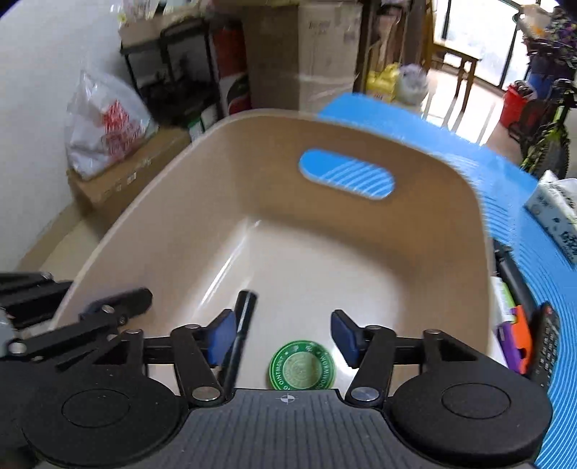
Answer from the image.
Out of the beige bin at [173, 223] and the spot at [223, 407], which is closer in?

The spot at [223, 407]

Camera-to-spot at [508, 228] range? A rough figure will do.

28 cm

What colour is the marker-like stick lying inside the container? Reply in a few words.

Black

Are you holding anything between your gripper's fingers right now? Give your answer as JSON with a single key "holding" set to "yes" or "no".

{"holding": "no"}

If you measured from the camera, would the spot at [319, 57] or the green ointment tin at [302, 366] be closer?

The green ointment tin at [302, 366]

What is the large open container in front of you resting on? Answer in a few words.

A blue tabletop or table covering

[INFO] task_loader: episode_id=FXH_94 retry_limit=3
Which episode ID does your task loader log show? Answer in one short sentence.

The episode ID is FXH_94.

